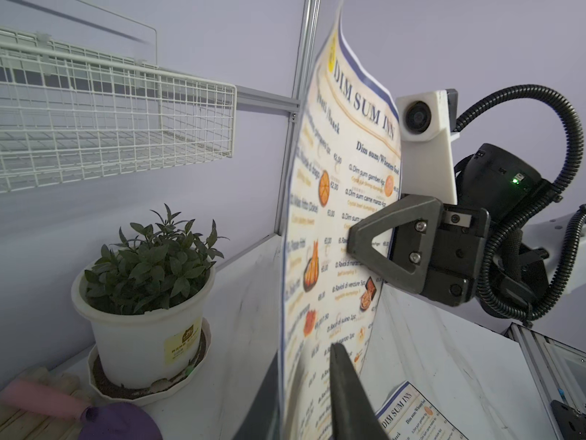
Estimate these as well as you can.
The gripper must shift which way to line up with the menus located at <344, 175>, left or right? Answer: right
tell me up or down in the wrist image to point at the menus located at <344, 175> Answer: up
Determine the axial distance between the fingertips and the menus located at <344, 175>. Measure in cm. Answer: approx. 6.1 centimetres
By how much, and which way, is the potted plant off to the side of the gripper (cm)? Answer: left by 22.0 centimetres
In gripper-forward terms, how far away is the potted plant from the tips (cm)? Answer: approx. 17.7 centimetres
